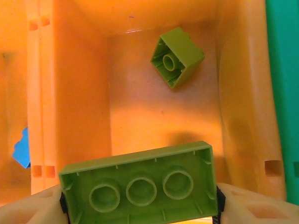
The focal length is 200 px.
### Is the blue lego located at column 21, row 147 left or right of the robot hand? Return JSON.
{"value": "left"}

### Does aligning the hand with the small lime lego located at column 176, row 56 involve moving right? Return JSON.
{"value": true}

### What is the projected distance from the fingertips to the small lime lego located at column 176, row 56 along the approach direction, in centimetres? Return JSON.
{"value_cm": 7.6}

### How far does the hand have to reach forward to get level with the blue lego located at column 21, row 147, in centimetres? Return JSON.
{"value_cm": 7.5}

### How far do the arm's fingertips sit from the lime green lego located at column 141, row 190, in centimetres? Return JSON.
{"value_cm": 1.3}

